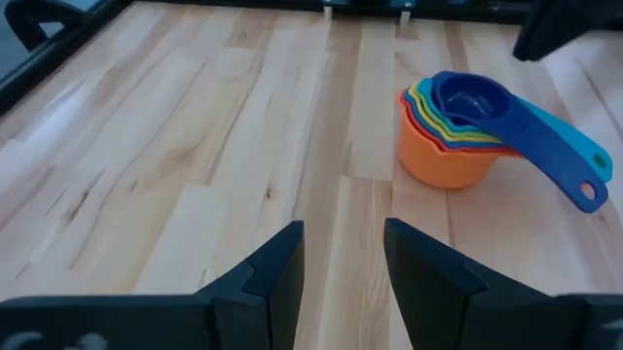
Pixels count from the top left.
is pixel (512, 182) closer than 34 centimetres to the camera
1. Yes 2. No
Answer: 1.
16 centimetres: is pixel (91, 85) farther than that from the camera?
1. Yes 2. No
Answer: 1.
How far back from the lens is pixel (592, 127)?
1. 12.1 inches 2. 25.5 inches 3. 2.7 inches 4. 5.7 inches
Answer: 1.
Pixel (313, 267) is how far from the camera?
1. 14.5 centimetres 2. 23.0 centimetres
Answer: 2.
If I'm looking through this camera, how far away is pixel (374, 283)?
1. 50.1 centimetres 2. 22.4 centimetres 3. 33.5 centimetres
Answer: 2.
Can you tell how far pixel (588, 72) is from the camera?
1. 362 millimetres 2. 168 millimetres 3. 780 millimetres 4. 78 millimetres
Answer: 1.
